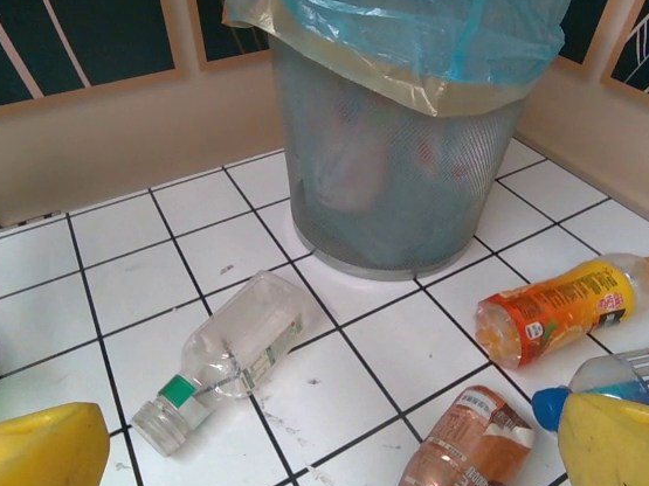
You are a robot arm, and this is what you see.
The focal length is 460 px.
The distance between the lens and the point at (607,351) is 41.8 cm.
The point at (22,148) and the brown bottle at (461,459) are 58.7 cm apart.
Along the camera's viewing axis, the brown bottle at (461,459) is 29.2 cm out.
The point at (640,319) has a depth from the camera of 44.3 cm.
Looking through the camera, the point at (593,243) is about 52.0 cm away.
